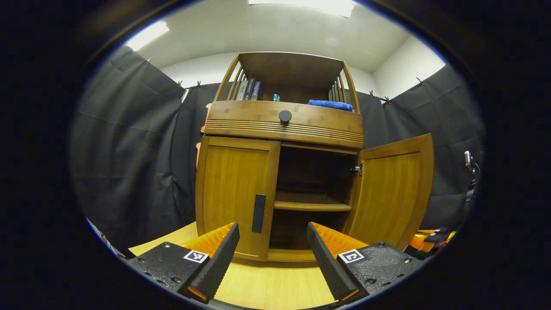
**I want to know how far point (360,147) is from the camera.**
about 38.8cm

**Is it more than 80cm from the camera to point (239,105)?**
no

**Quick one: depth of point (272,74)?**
about 68.6cm

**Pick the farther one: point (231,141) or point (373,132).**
point (373,132)

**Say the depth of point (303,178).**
about 74.0cm

